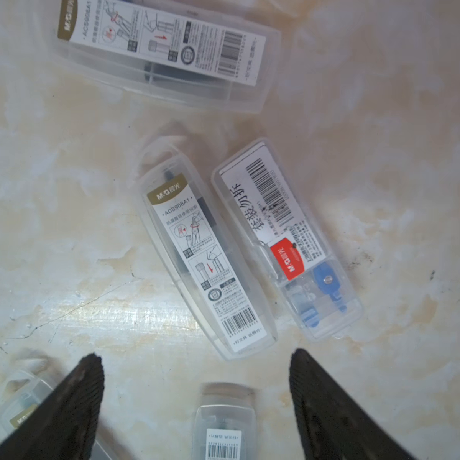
distance left right from fingers to the label @ (176,205)? Answer in centimeters.
1.4 cm left.
how far do I still have to push forward to be even with the label @ (176,205)
(a) 8.2 cm
(b) 4.8 cm
(a) 8.2 cm
Looking through the wrist camera, do I go up or down to face the label @ (176,205) head-on?
(a) down
(b) up
(b) up
